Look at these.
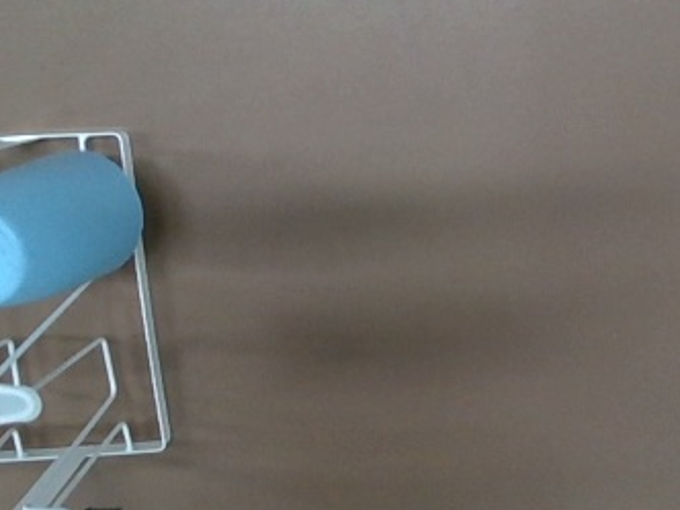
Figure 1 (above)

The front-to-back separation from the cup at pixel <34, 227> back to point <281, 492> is 0.186 m.
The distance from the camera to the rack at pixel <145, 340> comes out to 0.568 m.
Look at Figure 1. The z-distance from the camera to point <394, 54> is 0.503 m.
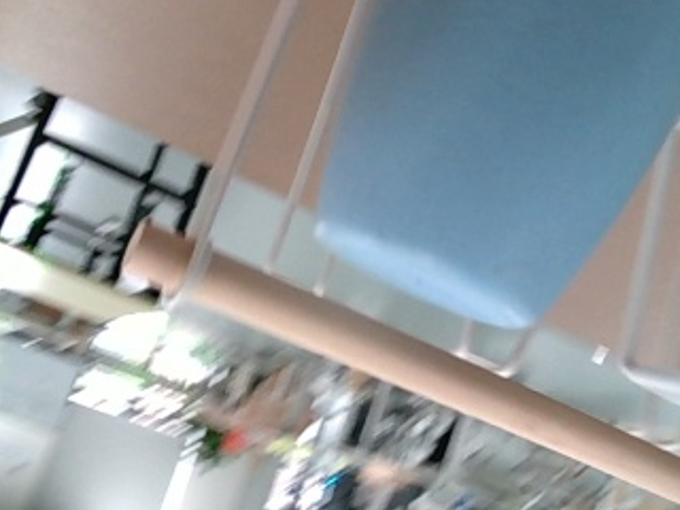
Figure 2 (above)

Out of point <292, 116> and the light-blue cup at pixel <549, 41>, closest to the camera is the light-blue cup at pixel <549, 41>.
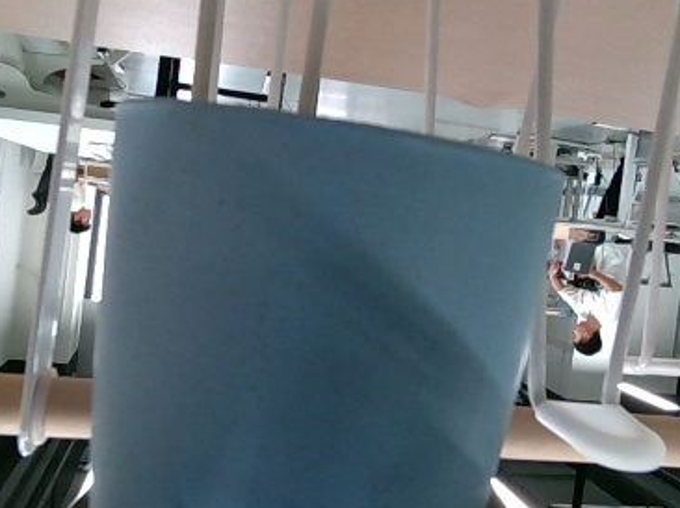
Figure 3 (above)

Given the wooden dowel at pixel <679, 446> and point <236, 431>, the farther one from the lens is the wooden dowel at pixel <679, 446>.
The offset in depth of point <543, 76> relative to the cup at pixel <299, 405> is 0.056 m.
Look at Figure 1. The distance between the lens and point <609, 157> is 0.509 m.
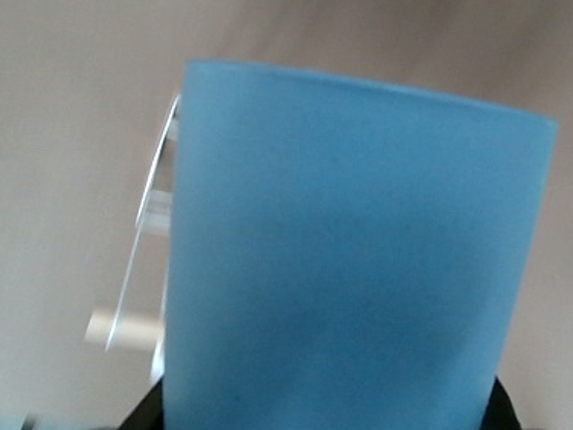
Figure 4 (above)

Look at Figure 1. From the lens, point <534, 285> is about 0.536 m away.
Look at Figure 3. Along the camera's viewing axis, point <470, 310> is 0.101 m out.
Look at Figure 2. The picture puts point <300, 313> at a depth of 0.204 m.
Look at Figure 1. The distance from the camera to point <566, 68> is 0.497 m.
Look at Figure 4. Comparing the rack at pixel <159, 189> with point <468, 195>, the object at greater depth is the rack at pixel <159, 189>.
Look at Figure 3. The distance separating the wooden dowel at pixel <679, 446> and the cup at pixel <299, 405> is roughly 0.143 m.
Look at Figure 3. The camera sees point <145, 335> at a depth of 0.102 m.
